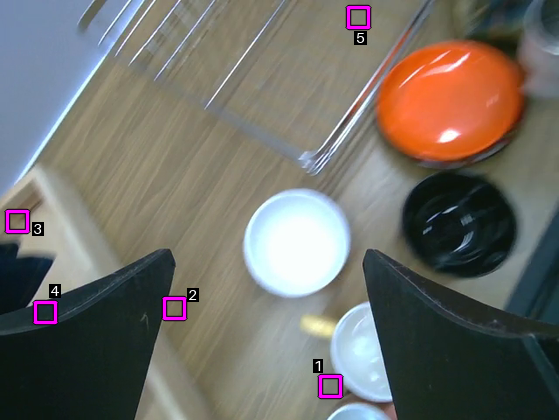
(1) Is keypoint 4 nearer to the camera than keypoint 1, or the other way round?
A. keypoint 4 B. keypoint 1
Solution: A
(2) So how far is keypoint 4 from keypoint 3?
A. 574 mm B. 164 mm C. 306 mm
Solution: A
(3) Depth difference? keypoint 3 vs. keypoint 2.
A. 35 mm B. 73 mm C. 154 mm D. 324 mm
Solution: B
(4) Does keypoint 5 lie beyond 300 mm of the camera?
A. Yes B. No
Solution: A
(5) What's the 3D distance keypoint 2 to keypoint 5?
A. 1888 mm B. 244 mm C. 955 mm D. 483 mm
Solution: D
